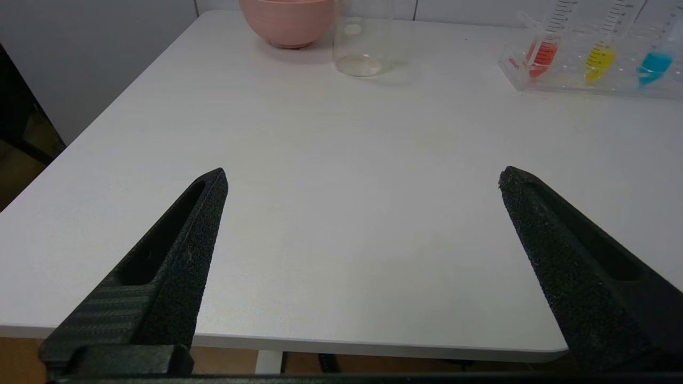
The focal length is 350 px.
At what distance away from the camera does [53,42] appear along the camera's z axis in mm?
695

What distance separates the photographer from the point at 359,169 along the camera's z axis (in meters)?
0.33

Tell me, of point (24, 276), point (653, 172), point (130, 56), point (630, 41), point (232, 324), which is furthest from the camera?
point (130, 56)

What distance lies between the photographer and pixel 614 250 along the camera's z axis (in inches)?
3.16

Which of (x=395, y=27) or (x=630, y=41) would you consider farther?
(x=395, y=27)

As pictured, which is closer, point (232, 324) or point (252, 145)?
point (232, 324)

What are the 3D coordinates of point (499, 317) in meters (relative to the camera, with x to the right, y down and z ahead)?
(0.106, 0.084, 0.225)

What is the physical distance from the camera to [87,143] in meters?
0.34

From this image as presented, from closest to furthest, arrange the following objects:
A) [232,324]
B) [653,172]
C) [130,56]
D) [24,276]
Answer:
[232,324], [24,276], [653,172], [130,56]

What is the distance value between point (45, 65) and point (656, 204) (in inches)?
41.27

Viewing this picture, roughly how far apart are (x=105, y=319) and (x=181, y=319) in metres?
0.02

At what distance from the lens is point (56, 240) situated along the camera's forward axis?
0.26 m

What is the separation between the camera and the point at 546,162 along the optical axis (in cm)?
34.2

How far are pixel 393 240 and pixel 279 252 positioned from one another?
87 mm

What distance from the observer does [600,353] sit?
0.07 m

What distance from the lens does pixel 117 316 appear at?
2.57 inches

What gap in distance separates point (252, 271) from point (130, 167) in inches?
6.66

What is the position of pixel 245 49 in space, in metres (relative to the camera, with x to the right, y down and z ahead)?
(-0.136, -0.206, 0.503)

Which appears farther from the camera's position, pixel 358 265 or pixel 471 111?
pixel 471 111

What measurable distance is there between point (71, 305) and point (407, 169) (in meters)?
0.28

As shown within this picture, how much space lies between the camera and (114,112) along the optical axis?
0.38m

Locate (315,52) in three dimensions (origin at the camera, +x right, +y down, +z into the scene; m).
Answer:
(-0.033, -0.203, 0.506)

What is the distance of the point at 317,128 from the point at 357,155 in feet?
0.20
